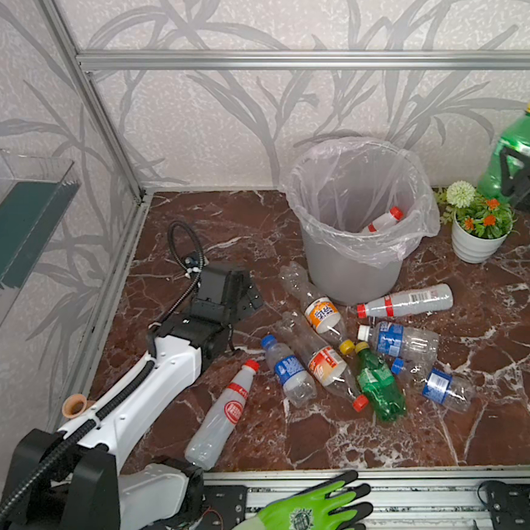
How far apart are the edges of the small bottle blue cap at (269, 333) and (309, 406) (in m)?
0.168
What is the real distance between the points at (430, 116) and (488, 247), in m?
0.350
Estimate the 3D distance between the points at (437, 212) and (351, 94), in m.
0.372
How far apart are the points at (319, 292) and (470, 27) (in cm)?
64.5
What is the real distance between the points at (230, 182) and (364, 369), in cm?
66.0
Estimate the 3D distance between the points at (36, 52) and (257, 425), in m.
0.828
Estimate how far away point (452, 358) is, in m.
0.927
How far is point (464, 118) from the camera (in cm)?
111.4
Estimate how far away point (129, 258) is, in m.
1.105
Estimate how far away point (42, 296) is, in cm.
88.9
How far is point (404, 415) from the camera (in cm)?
85.0
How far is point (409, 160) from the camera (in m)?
0.901
